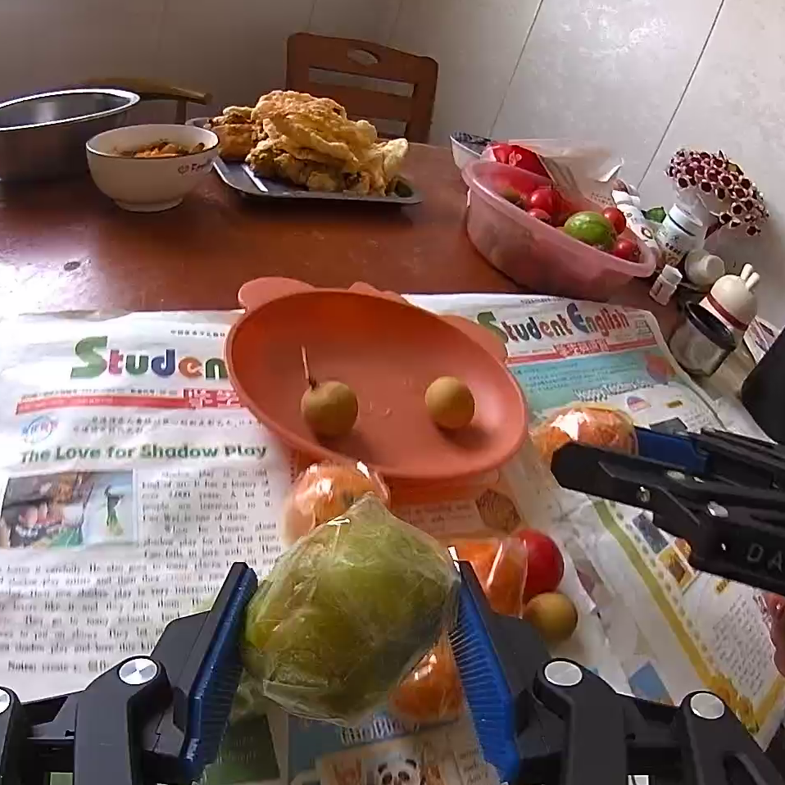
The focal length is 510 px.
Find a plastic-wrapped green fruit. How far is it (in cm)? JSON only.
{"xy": [346, 611], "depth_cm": 9.0}
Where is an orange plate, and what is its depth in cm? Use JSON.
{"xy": [373, 341], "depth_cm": 29.3}
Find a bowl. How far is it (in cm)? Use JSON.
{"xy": [132, 182], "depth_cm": 32.2}
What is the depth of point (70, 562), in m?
0.171
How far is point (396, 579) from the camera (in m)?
0.095
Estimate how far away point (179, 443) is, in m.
0.219
